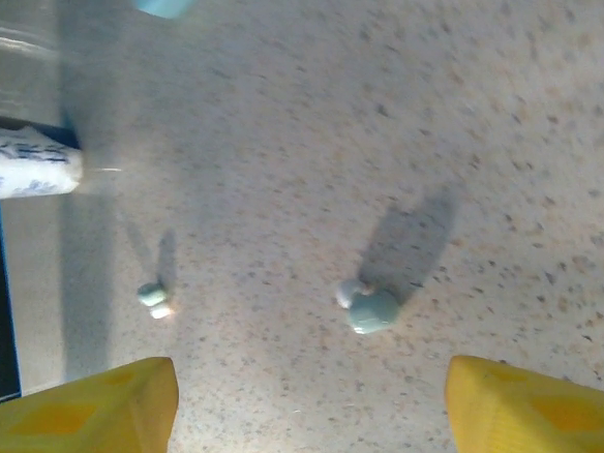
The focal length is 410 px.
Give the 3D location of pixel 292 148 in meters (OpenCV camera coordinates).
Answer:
(-0.005, -0.037, 0.191)

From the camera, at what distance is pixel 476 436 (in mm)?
78

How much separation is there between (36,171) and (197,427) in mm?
253

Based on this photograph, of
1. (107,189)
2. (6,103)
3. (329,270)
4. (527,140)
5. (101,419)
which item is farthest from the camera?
(6,103)

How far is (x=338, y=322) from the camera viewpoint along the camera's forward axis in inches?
7.06

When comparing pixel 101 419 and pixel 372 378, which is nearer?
pixel 101 419

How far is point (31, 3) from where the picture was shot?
456 mm

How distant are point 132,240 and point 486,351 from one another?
26.8 cm

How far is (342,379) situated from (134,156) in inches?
8.86

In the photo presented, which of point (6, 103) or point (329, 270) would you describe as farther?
point (6, 103)

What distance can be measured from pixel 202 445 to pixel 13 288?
0.518 meters

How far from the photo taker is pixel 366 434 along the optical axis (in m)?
0.173

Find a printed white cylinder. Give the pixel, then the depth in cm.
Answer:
(24, 172), 33.9 cm

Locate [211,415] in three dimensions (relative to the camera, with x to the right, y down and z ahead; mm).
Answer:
(-58, 121, 258)

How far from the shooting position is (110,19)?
317 millimetres

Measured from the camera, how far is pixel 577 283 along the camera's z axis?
0.381 ft

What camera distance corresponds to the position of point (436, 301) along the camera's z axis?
0.147 m

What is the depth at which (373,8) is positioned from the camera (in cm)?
15.6
